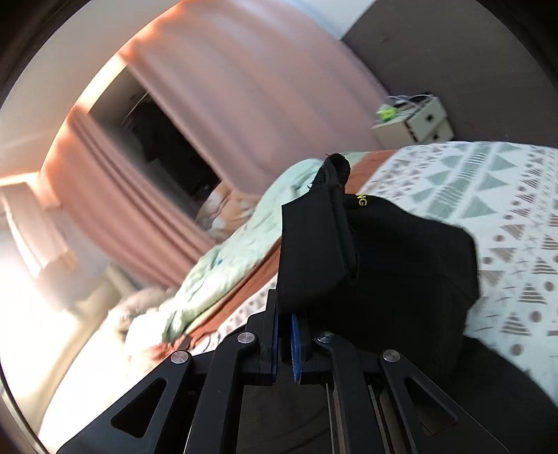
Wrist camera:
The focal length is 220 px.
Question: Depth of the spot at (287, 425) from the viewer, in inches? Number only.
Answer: 9.3

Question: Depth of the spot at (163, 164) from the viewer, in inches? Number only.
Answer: 64.2

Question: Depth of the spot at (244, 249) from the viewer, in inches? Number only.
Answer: 42.6

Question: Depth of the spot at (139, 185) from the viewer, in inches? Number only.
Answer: 49.5

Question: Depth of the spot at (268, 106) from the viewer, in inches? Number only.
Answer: 46.0

